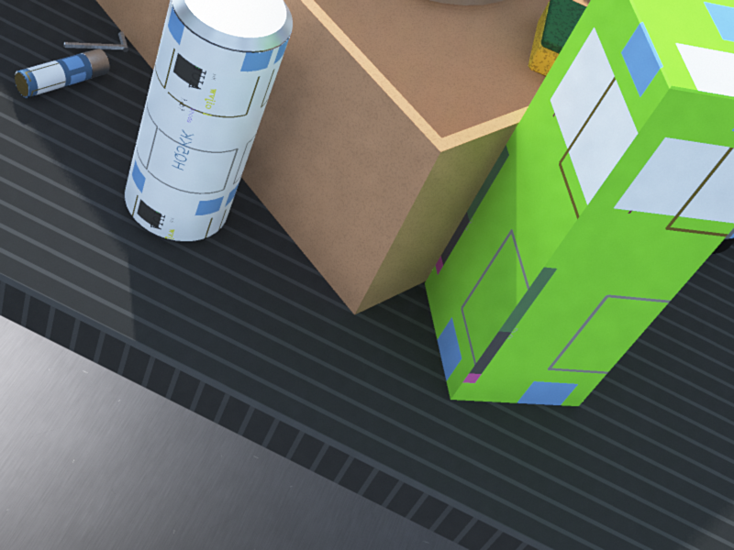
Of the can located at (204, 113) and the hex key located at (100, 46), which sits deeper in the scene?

hex key

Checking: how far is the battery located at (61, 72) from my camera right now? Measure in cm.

58.4

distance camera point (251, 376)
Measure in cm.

51.8

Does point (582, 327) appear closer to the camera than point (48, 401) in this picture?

yes

